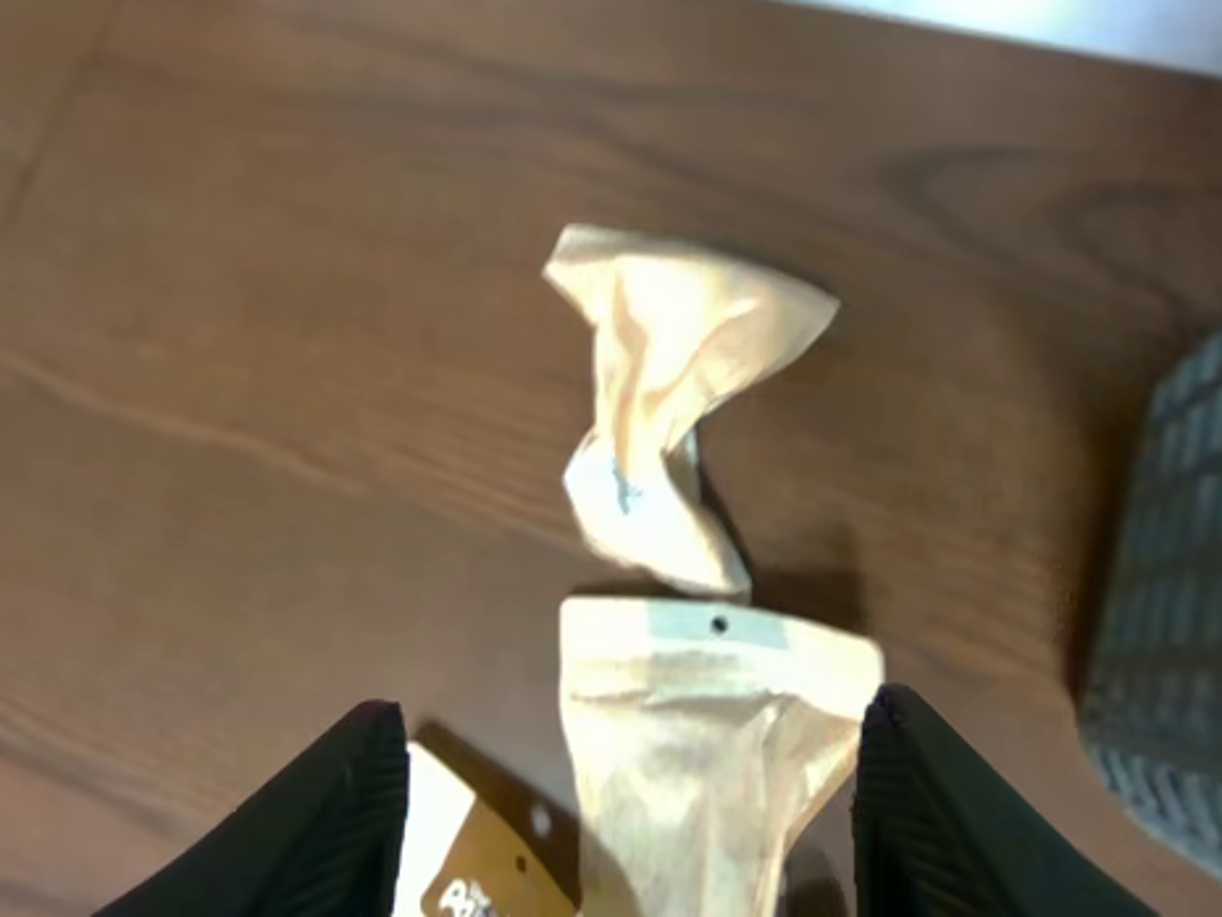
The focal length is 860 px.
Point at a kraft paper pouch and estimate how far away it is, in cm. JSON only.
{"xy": [705, 321], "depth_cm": 41.7}
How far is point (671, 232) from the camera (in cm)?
47.9
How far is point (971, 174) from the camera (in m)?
0.47
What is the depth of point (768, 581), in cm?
42.5
